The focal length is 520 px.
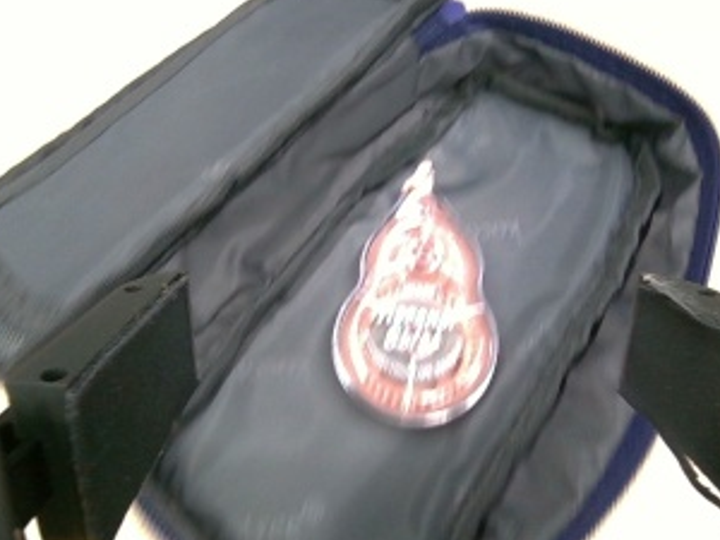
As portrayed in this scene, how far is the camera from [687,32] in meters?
0.264

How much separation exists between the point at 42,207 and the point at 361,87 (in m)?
0.127

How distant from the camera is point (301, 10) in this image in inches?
8.77

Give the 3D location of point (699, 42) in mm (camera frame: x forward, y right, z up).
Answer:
(261, 172, 115)

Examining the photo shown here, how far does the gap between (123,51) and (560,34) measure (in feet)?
0.673

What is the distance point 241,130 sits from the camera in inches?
7.40

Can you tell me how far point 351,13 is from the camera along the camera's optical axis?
8.32 inches

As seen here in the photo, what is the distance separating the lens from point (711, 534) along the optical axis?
0.157 meters

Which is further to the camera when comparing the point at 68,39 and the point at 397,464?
the point at 68,39

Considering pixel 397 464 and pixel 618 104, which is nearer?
pixel 397 464

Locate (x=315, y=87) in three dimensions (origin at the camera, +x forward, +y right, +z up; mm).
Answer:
(190, -16, 66)

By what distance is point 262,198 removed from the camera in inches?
7.27

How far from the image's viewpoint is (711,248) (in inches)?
6.23

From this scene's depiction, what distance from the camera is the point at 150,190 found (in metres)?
0.183

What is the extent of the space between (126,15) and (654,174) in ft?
0.870

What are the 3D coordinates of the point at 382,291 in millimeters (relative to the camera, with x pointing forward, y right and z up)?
(188, 8, -8)

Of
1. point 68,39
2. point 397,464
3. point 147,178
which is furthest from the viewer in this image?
point 68,39

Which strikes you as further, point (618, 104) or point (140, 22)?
point (140, 22)

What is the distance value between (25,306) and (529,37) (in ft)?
0.681

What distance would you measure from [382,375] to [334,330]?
0.078 ft

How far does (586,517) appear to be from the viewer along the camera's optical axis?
15.5 centimetres

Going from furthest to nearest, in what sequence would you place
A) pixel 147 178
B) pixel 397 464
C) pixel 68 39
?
pixel 68 39
pixel 147 178
pixel 397 464

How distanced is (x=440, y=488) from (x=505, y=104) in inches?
6.45
